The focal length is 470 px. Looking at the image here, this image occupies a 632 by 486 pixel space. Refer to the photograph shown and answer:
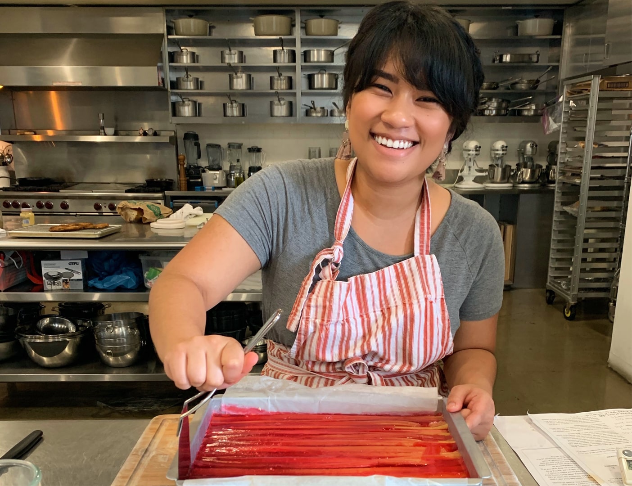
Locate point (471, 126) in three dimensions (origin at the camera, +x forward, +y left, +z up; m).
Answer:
(1.23, -0.40, 0.30)

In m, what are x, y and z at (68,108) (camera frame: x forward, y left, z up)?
(5.07, 2.65, 1.44)

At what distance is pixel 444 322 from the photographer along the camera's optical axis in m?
1.08

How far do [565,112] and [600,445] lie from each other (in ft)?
11.8

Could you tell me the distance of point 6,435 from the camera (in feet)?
3.15

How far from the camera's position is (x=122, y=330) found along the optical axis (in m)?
2.30

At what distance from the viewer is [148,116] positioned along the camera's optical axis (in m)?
5.09

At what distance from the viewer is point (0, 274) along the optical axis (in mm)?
2305

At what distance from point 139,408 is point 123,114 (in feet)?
11.8

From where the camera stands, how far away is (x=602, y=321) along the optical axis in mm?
3721

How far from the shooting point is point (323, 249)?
3.63 feet

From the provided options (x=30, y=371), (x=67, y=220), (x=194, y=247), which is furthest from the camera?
(x=67, y=220)

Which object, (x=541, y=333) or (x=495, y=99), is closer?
(x=541, y=333)

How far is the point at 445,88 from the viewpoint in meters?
0.96

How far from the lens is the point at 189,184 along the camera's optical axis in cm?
497

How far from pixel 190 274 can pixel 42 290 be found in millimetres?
1778

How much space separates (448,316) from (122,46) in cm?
477

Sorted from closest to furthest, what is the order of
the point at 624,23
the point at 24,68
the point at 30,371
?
the point at 30,371
the point at 624,23
the point at 24,68

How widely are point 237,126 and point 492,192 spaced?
105 inches

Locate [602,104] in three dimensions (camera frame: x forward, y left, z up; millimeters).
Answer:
(3615, -2183, 1060)

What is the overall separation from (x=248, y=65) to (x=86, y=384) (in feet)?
10.2

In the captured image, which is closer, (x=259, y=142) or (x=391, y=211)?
(x=391, y=211)

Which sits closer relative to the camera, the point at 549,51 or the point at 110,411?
the point at 110,411
